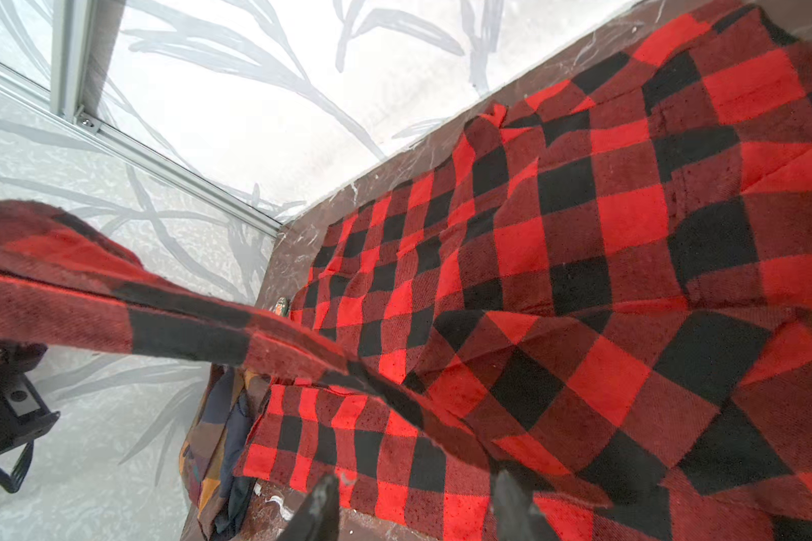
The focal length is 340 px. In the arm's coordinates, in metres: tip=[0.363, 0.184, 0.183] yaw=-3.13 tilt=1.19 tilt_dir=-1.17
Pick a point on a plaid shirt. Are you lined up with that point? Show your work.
Plaid shirt: at (615, 310)
Where the gripper would land if lowered straight down: (597, 505)
Gap right in the picture ≈ 0.039 m
Gap up in the picture ≈ 0.102 m
Picture right, in the arm's axes = (cos(yaw), sin(yaw)) = (cos(-3.13), sin(-3.13)) = (-1.000, -0.012)
Picture up, in the arm's axes = (-sin(yaw), cos(yaw)) = (0.012, -1.000)
Move = gap right × picture right + gap up × picture up = 0.039 × (-1.000, -0.012) + 0.102 × (0.012, -1.000) = (-0.038, -0.102) m
New position = tip + move = (0.363, 0.184) + (-0.038, -0.102) = (0.325, 0.082) m
Length of the move = √((-0.038)² + (-0.102)²) = 0.109 m
Lined up (within 0.02 m)? 0.109 ≥ 0.02, so no
